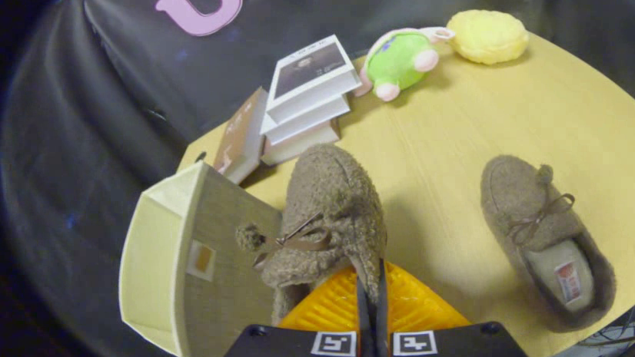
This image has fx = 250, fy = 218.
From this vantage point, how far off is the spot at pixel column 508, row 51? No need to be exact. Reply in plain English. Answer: Approximately 12 inches.
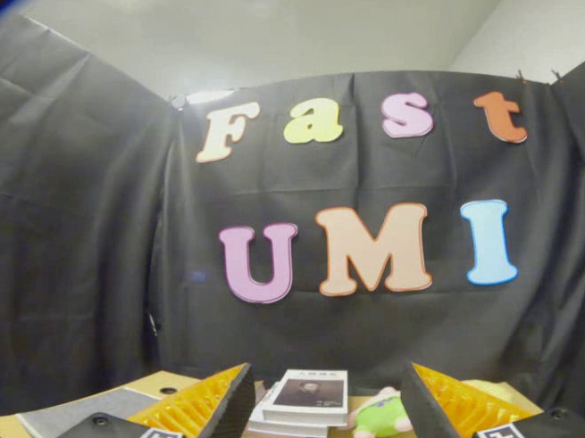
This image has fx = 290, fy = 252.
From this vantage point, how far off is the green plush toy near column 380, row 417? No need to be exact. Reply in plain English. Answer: Approximately 16 inches.
